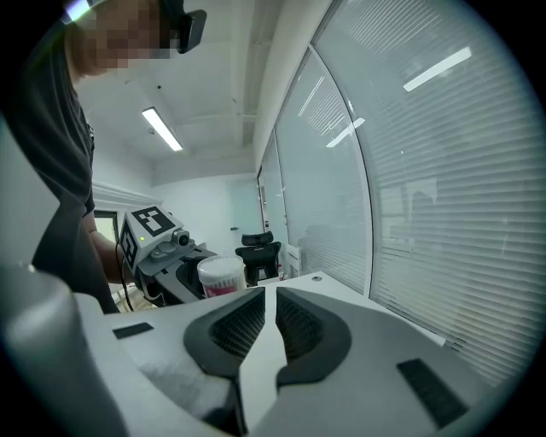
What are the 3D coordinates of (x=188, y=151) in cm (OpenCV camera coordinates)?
(-231.3, -189.6, 287.8)

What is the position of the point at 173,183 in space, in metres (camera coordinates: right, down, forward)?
(-2.641, -1.014, 2.847)

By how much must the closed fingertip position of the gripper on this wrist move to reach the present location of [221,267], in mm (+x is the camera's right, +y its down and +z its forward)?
(-49, -3, 22)

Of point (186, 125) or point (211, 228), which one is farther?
point (211, 228)

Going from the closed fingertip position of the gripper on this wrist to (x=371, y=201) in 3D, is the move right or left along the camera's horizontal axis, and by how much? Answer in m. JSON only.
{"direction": "right", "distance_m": 0.405}

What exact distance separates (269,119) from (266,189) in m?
1.132

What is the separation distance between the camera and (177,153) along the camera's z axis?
2842mm

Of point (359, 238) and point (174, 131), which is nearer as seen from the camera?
point (359, 238)

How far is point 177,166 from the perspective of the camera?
2867 mm

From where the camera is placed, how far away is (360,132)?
16.65 inches

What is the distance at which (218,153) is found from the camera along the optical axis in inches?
123.34

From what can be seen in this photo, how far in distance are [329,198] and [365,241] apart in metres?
0.322

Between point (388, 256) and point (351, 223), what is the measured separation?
22.7 cm

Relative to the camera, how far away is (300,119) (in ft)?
2.795

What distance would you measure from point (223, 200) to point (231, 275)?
3311 mm

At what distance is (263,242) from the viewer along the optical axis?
1.299 m

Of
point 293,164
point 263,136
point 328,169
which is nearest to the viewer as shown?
point 328,169

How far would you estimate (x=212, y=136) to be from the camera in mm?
2656

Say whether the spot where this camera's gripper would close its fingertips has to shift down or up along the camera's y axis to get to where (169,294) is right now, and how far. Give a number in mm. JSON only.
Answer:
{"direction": "down", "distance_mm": 26}

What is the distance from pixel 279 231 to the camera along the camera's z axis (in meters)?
1.816

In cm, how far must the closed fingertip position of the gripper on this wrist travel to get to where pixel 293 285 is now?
70.1

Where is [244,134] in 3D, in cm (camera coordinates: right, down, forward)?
(-74.2, -222.8, 290.3)

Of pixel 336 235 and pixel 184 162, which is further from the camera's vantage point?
pixel 184 162

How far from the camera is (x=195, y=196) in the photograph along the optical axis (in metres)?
2.981

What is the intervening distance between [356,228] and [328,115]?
63.1cm

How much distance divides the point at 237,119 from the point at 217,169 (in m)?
1.380

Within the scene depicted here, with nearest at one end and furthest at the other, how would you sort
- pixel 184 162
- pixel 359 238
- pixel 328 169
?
pixel 359 238 → pixel 328 169 → pixel 184 162
